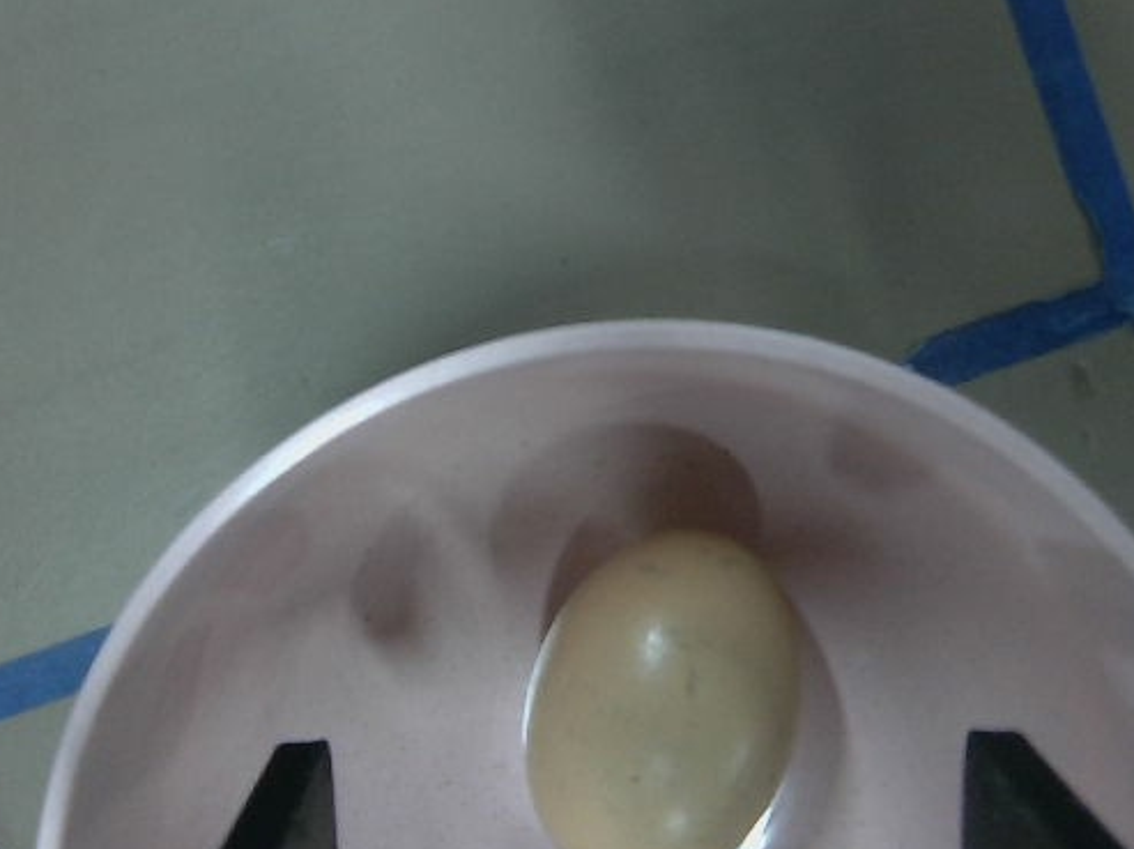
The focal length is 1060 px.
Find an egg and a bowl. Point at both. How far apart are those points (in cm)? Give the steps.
Egg: pixel (661, 693), depth ≈ 16.1 cm
Bowl: pixel (359, 599), depth ≈ 18.2 cm
Offset across the image ≈ 5.1 cm
Depth offset = 18.2 - 16.1 = 2.1 cm
Distance = sqrt(offset across the image^2 + depth offset^2) = sqrt(5.1^2 + 2.1^2) = 5.5 cm
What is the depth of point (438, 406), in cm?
14.6
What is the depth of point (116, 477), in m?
0.196
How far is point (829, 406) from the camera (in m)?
0.151
